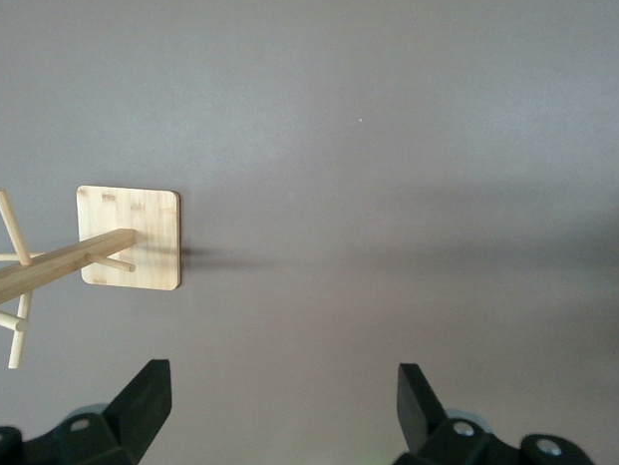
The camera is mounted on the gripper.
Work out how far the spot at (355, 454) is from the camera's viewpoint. Close to 0.668 metres.
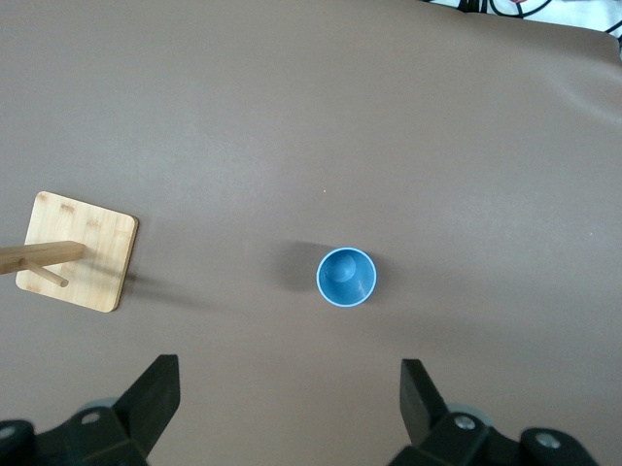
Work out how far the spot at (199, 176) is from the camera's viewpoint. Close to 0.594 metres.
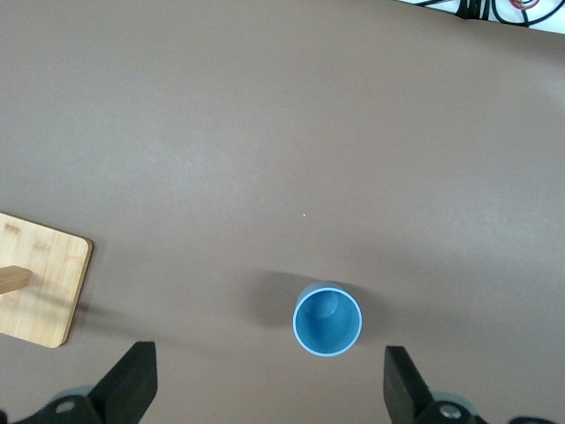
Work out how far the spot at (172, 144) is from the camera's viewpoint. Close to 0.547 metres.
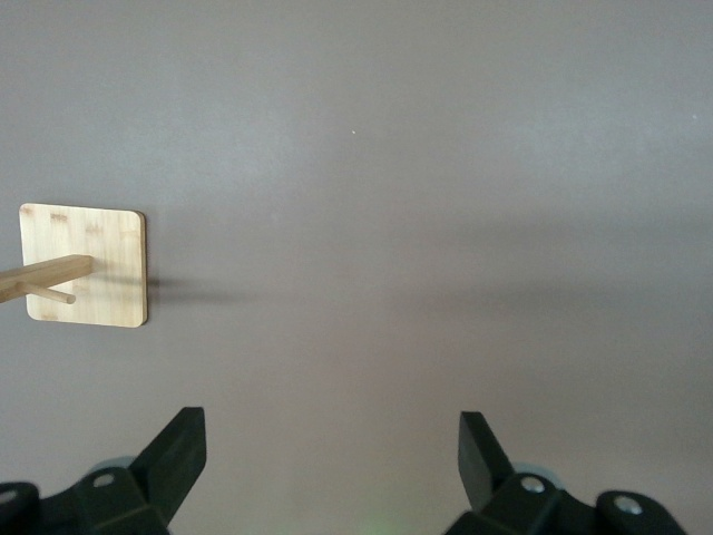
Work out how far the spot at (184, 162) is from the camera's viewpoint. Close to 0.560 metres.
